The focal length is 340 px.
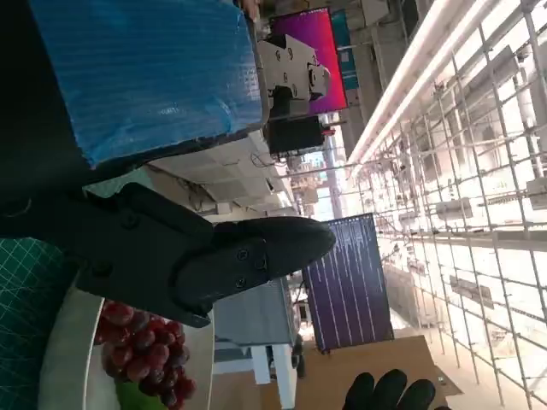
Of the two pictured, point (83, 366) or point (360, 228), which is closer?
point (83, 366)

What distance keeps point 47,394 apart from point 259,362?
1169mm

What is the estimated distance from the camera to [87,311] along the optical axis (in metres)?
0.226

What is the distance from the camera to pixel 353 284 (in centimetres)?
169.7

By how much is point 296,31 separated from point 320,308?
1948 millimetres

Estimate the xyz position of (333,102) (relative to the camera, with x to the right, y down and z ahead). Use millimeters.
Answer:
(464, -789, 2530)

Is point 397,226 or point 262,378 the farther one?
point 397,226

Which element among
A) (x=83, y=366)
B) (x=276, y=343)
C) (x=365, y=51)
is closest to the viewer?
(x=83, y=366)

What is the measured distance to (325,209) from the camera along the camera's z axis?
5.145 m

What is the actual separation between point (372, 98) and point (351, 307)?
3.898 metres

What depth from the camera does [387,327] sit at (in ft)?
5.583

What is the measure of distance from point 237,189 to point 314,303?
151.2 cm

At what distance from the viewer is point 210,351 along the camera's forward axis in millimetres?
432

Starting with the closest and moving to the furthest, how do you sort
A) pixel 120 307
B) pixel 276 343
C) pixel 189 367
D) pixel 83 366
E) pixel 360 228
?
pixel 83 366 < pixel 120 307 < pixel 189 367 < pixel 276 343 < pixel 360 228

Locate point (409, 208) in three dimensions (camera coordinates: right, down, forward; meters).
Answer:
(2.111, 0.025, 5.134)

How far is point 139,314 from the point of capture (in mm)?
292

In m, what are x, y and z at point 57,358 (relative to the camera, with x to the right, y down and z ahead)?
(-0.134, 0.094, 0.207)

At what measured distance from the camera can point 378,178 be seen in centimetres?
518.1

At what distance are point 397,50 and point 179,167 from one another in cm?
362.0

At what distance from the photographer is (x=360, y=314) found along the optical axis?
1710 mm

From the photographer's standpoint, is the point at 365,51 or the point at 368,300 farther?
the point at 365,51

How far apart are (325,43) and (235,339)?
2136 millimetres

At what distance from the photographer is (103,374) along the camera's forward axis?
0.289 meters
